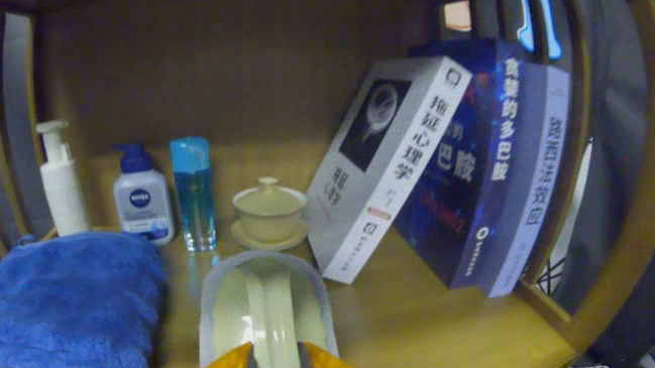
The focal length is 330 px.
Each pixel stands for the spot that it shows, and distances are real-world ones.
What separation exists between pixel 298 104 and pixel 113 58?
0.25 m

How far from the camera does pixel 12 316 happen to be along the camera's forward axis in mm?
126

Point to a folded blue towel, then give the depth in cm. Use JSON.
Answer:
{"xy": [59, 309], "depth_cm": 14.9}

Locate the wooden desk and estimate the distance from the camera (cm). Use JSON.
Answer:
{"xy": [436, 341], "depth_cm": 22.9}

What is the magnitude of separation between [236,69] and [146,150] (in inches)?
6.43

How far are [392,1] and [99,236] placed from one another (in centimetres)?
48.5

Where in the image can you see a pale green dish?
[266, 319]

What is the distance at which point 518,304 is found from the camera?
0.27 metres

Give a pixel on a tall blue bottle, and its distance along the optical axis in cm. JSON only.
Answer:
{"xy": [194, 194], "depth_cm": 32.3}

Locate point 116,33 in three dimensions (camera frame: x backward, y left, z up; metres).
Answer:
(-0.311, 0.250, 0.229)

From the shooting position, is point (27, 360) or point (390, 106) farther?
point (390, 106)

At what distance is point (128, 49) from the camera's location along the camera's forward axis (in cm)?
32.5

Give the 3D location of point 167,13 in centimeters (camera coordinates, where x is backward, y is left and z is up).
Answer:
(-32.4, 18.5, 25.2)

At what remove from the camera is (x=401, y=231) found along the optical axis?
0.41m

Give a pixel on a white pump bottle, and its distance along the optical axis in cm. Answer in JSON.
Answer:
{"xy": [61, 184], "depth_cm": 27.6}

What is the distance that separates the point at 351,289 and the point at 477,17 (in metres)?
0.39

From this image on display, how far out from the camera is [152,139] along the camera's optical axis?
0.37m

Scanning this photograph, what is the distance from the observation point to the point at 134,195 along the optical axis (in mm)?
319

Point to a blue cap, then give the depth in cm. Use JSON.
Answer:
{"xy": [135, 159], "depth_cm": 31.5}

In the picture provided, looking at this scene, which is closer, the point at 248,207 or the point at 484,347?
the point at 484,347

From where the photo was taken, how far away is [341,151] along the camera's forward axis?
382 mm

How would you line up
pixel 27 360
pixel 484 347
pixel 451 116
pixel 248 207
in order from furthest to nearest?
1. pixel 248 207
2. pixel 451 116
3. pixel 484 347
4. pixel 27 360

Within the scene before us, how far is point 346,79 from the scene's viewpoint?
1.364 feet
